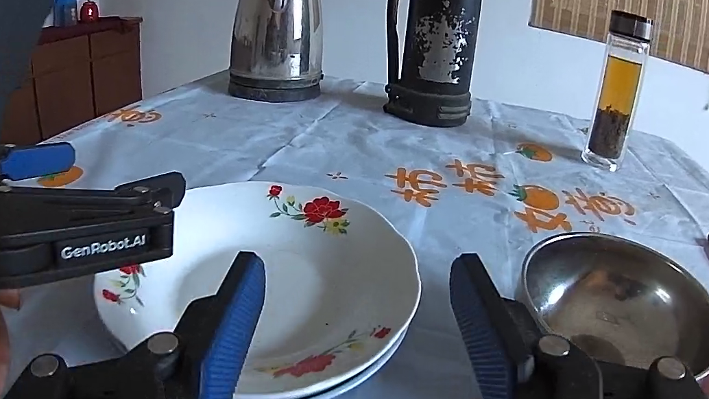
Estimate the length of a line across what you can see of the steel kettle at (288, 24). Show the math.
Actual size ~ 14.5 cm
Edge pixels: (234, 21), (321, 27)
Size in pixels = sqrt((321 - 234)**2 + (27 - 21)**2) = 87 px
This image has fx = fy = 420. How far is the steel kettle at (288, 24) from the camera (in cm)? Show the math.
Depth = focal length * actual size / size in pixels = 420 * 14.5 / 87 = 70.0 cm
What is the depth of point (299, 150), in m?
0.481
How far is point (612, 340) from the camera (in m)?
0.192
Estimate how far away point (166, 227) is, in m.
0.149
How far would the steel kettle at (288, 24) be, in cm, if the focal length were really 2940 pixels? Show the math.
Depth = focal length * actual size / size in pixels = 2940 * 14.5 / 87 = 490.0 cm
